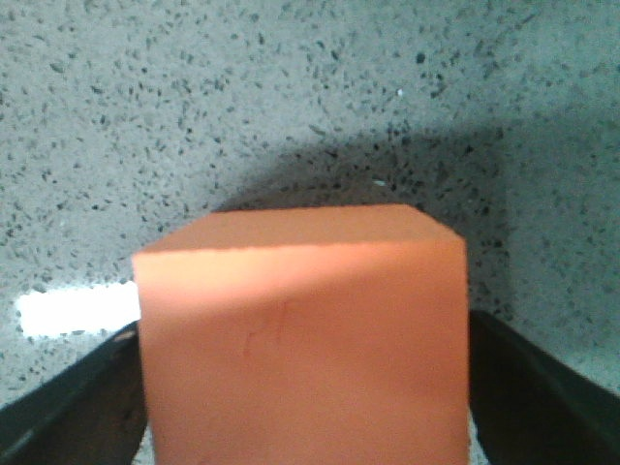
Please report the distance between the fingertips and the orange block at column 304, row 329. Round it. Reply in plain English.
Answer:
Right now, the orange block at column 304, row 329 is 3 cm from the gripper tips.
